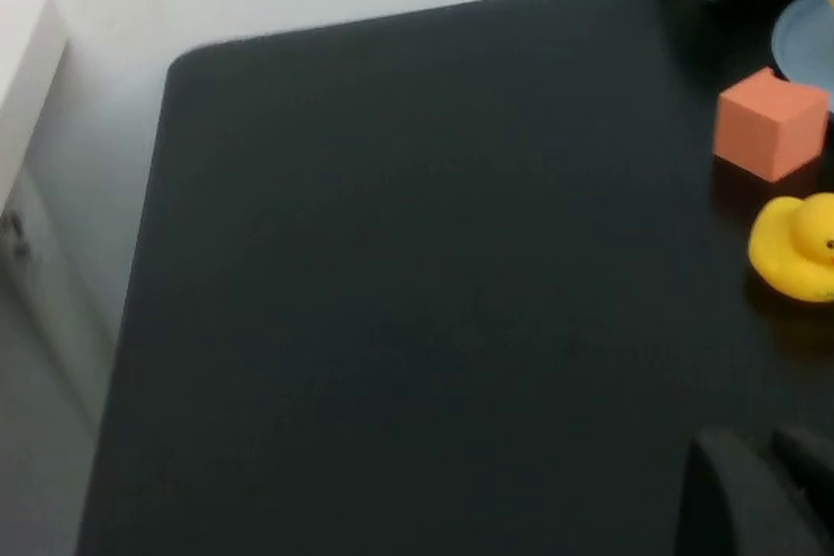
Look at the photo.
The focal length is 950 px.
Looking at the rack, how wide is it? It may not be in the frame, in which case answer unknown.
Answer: unknown
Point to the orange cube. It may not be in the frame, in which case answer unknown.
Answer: [770, 124]
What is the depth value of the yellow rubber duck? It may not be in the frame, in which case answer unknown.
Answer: 41.8 centimeters
